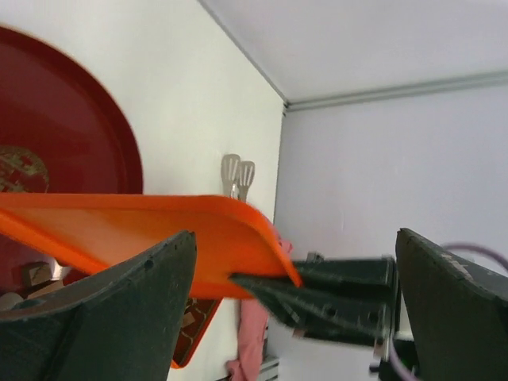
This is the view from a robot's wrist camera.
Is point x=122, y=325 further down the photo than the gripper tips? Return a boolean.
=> True
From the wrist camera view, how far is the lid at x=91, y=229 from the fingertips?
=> Around 13.0 centimetres
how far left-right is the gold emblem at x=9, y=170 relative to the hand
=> 29.6 centimetres to the left
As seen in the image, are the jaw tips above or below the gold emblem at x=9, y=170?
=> Below
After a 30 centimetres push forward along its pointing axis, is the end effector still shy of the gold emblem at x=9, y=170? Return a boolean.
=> False
